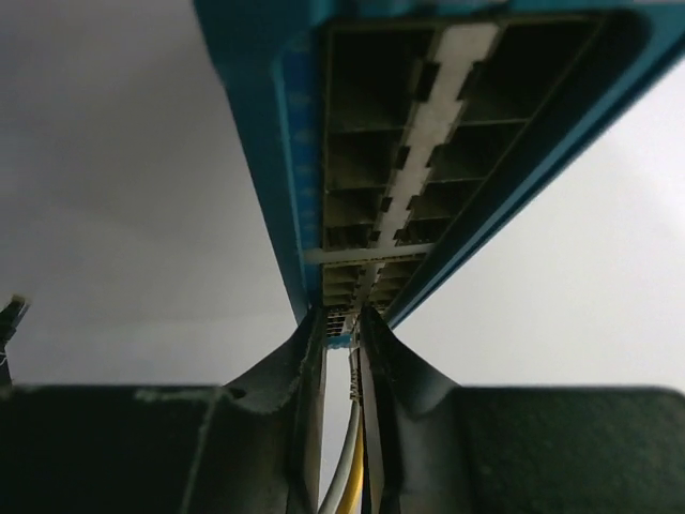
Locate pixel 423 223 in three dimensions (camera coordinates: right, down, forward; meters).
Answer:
(0.017, -0.009, 0.095)

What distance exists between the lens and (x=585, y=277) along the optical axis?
37.7 cm

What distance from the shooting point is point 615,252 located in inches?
15.01

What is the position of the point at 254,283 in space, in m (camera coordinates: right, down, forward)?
(-0.078, 0.018, 0.355)

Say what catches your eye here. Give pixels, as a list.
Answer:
- plug (355, 377)

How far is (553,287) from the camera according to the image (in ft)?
1.223

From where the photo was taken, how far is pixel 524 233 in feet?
1.205

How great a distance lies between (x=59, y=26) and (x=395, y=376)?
0.398 m

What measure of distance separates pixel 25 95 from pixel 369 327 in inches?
14.53

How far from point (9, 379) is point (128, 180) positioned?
0.643 feet

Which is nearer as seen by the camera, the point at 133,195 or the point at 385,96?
the point at 385,96

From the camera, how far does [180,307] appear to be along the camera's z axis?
0.356m

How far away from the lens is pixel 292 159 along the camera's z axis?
0.214ft

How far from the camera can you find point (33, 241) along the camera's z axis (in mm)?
343

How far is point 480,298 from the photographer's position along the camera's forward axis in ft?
1.187

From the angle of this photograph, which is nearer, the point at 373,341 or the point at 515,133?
the point at 515,133

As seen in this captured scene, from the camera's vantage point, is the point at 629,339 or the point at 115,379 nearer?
the point at 115,379

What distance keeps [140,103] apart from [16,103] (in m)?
0.095
